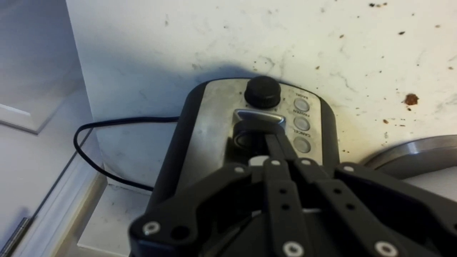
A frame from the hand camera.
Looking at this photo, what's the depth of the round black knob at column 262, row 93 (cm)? About 20.1 cm
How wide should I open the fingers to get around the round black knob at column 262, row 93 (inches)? About 1.1 in
